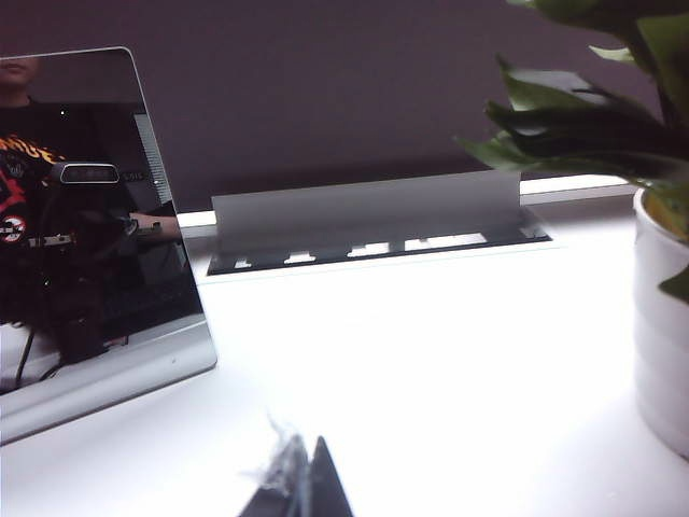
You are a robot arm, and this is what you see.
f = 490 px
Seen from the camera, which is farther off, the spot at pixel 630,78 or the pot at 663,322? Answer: spot at pixel 630,78
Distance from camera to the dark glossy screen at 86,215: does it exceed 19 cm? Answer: Yes
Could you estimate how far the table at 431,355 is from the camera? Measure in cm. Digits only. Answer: 37.3
